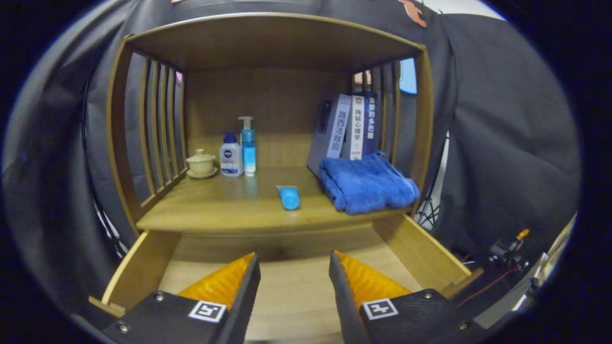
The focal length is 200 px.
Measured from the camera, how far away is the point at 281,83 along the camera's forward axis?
561 millimetres

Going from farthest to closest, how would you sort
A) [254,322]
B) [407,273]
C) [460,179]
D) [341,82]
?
[460,179]
[341,82]
[407,273]
[254,322]

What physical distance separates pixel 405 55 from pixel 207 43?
1.439 feet

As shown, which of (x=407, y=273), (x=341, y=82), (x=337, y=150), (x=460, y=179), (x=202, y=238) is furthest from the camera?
(x=460, y=179)

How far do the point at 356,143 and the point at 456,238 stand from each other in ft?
3.54

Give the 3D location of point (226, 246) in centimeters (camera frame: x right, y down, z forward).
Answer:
(-17.4, 18.7, 38.2)

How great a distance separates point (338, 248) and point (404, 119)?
2.204ft

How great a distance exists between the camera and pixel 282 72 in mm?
550

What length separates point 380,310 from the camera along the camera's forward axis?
2.31 inches

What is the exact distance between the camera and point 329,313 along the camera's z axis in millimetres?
231

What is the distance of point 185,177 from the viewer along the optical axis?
487mm

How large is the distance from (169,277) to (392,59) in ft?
2.43

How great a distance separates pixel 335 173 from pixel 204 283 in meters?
0.33

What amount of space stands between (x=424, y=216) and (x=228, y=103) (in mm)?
1358

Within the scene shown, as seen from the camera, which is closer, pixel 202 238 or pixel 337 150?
pixel 202 238

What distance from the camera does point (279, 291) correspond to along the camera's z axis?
27.7cm

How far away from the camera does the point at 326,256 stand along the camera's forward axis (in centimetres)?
37.6

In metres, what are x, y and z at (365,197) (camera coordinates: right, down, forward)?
(0.103, 0.049, 0.327)

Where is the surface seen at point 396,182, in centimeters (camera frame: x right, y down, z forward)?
(17.1, 2.2, 34.7)

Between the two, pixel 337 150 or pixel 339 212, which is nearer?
pixel 339 212

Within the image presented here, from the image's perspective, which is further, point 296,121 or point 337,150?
point 296,121

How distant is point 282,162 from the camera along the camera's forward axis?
2.091 feet

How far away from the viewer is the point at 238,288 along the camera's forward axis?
3.37 inches
